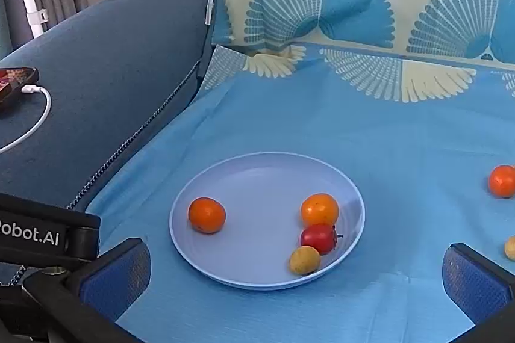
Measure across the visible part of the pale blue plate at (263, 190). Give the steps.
Physical size ≈ 19.1 cm
Opposite edges: (169, 221), (364, 221)
Apparent size = 364 - 169 = 195 px
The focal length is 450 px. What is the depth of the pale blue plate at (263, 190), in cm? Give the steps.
Depth = focal length * physical size / apparent size = 450 * 19.1 / 195 = 44.1 cm
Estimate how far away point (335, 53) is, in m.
0.74
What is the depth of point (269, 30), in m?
0.75
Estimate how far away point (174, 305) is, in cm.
36.9
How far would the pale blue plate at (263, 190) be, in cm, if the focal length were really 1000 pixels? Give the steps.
Depth = focal length * physical size / apparent size = 1000 * 19.1 / 195 = 97.9 cm
